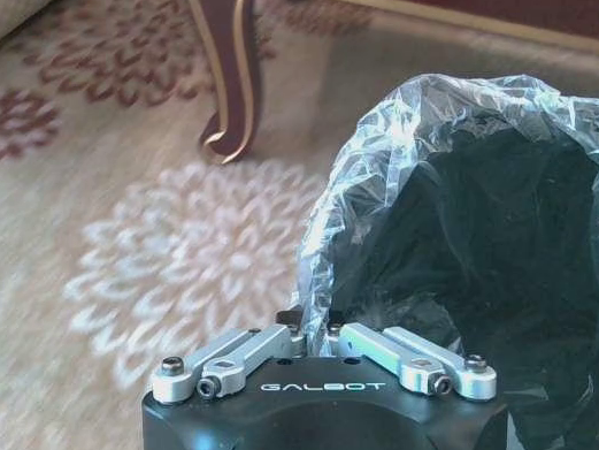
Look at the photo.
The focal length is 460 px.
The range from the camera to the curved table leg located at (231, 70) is 26 in.
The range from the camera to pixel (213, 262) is 26 in.
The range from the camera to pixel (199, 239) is 27 in.
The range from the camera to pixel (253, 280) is 26 in.
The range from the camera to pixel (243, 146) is 30 in.
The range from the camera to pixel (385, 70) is 41 in.
